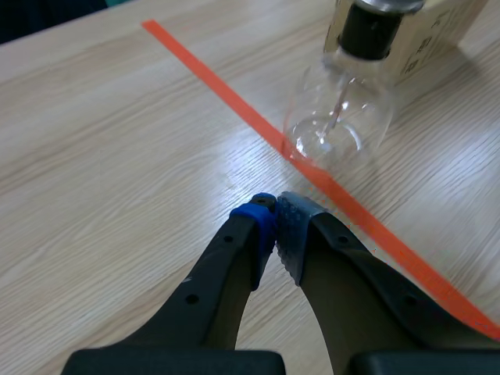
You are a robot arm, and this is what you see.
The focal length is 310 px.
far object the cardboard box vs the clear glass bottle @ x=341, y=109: the cardboard box
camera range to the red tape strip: 9.8 inches
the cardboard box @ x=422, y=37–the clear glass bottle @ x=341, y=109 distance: 6.2 inches
